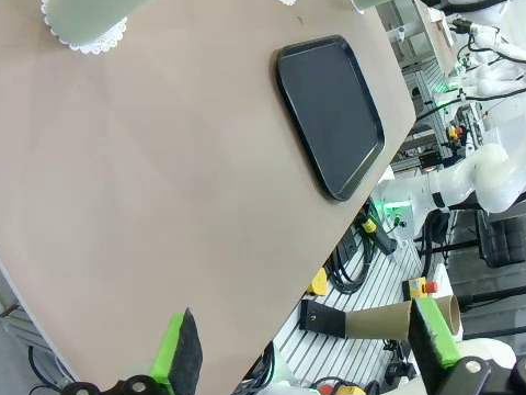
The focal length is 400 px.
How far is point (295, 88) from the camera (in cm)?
60.8
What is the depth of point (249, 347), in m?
0.400
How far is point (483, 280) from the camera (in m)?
3.918
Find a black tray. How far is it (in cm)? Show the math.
Location: (323, 89)
Edge pixels: (304, 43), (362, 179)
Apparent size = √((362 - 304)² + (179 - 43)²) = 148 px
Real size ≈ 26.4 cm
Distance = focal length · real size / apparent size = 400 · 26.4 / 148 = 71.4 cm
